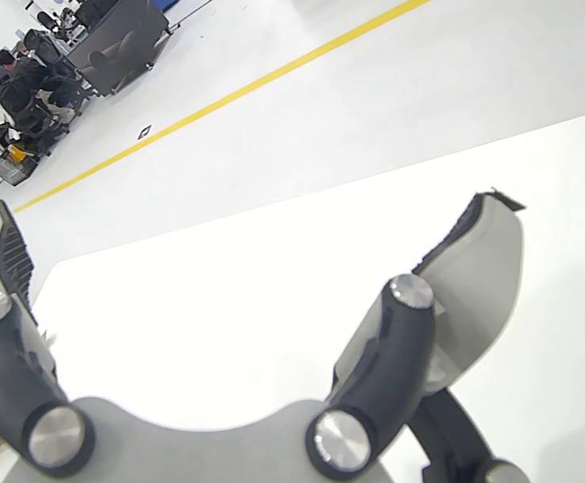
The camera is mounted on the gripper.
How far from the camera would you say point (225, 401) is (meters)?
Approximately 0.385 meters.
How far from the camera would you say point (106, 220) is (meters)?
Approximately 2.024 meters.
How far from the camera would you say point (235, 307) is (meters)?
Approximately 0.436 meters.
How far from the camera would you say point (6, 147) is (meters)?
Approximately 2.753 meters.
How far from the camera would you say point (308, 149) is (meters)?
Approximately 1.490 meters.
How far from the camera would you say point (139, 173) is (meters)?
Approximately 2.170 meters.
